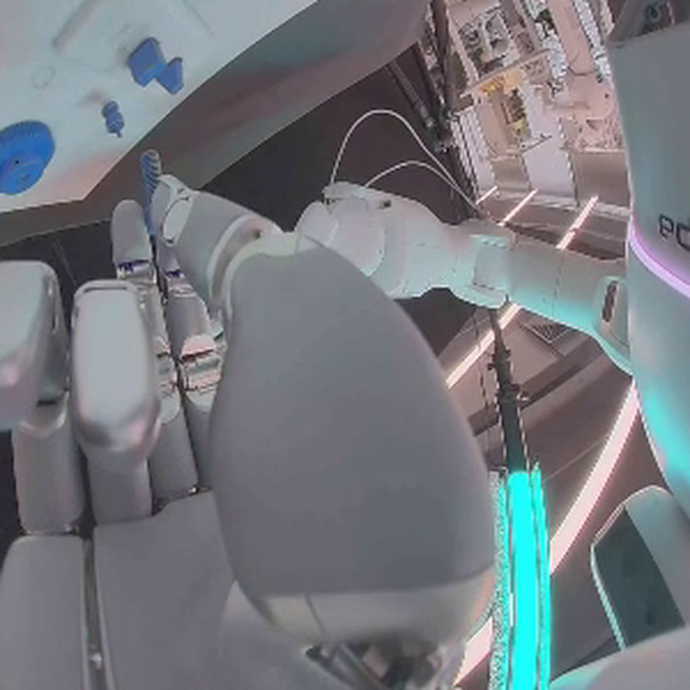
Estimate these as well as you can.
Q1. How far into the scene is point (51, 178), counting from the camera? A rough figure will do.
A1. Depth: 0.18 m.

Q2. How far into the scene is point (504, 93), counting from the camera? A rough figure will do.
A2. Depth: 2.47 m.

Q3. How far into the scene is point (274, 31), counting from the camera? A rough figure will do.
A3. Depth: 0.23 m.

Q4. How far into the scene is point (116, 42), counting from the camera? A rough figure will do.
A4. Depth: 0.12 m.

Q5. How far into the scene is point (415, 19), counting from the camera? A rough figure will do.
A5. Depth: 0.41 m.

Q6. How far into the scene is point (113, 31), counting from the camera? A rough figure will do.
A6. Depth: 0.11 m.

